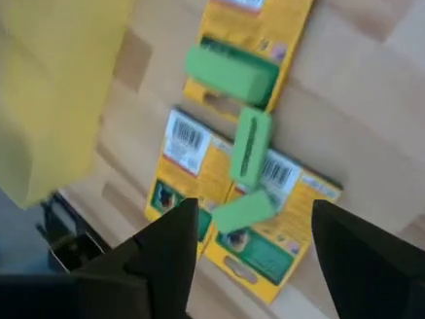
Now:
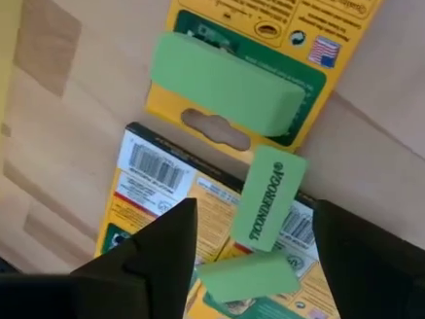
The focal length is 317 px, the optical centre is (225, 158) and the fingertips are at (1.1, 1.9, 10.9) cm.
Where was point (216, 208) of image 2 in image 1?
[222, 160]
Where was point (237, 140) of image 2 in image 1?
[233, 110]
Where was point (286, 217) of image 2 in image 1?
[263, 160]
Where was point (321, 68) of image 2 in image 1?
[278, 60]
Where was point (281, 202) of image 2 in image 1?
[257, 147]
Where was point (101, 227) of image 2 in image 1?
[151, 184]
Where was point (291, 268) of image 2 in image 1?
[272, 205]
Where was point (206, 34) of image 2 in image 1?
[216, 46]
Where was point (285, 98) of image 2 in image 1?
[256, 79]
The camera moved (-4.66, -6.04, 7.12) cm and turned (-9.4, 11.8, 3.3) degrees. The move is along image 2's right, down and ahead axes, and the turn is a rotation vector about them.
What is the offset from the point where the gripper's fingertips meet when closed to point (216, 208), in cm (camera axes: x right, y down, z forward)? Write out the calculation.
Match in image 1: (222, 160)
Lens distortion: small
Without the rotation = (222, 160) rotated by (9.4, -11.8, -3.3) degrees = (154, 109)
Disparity in y = 109 - 208 = -99 px
Pixels from centre = 109 - 158 = -49 px
Depth = (focal length * move down - pixels from centre * move ahead) / disparity = (317 * (-6.04) - (-49) * 7.12) / (-99) = (-1914.68 - (-348.88)) / (-99) = -1565.8 / (-99) = 15.8 cm
Right of the camera = (x - centre x) * depth / focal length = (216 - 225) * 15.8 / 317 = -0.4 cm
Down from the camera = (y - centre y) * depth / focal length = (208 - 158) * 15.8 / 317 = 2.5 cm
Offset = (right, down, depth) - fingertips = (-0.4, 2.5, 15.8) - (1.1, 1.9, 10.9) = (-1.5, 0.6, 4.9) cm
Would the fingertips close on that exact spot? no
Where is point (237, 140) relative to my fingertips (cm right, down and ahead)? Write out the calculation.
Match in image 1: (233, 110)
Lens distortion: small
Without the rotation = (233, 110) rotated by (9.4, -11.8, -3.3) degrees = (161, 55)
Disparity in y = 55 - 140 = -85 px
Pixels from centre = 55 - 158 = -103 px
Depth = (focal length * move down - pixels from centre * move ahead) / disparity = (317 * (-6.04) - (-103) * 7.12) / (-85) = (-1914.68 - (-733.36)) / (-85) = -1181.32 / (-85) = 13.9 cm
Right of the camera = (x - centre x) * depth / focal length = (237 - 225) * 13.9 / 317 = 0.5 cm
Down from the camera = (y - centre y) * depth / focal length = (140 - 158) * 13.9 / 317 = -0.8 cm
Offset = (right, down, depth) - fingertips = (0.5, -0.8, 13.9) - (1.1, 1.9, 10.9) = (-0.6, -2.7, 3.0) cm
Would the fingertips close on that exact spot? no
